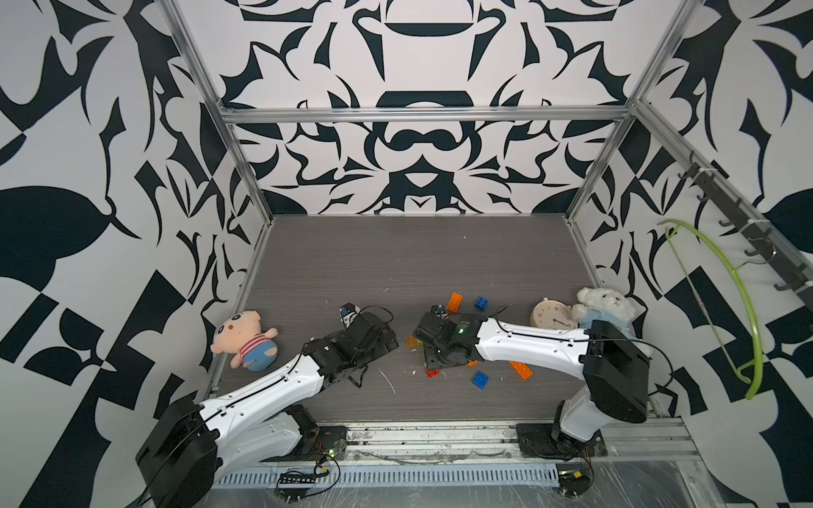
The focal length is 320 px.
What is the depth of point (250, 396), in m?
0.470
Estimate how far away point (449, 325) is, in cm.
66.0
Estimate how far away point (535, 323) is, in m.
0.924
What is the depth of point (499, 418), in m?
0.793
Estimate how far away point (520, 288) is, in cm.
103.3
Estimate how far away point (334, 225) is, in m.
1.239
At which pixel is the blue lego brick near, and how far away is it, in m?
(480, 379), 0.831 m
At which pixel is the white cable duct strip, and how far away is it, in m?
(474, 475), 0.719 m
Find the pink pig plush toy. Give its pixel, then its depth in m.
(253, 348), 0.822 m
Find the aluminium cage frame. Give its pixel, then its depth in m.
(653, 439), 0.774 m
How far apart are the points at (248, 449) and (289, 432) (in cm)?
10.2
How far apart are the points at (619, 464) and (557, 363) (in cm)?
47.2
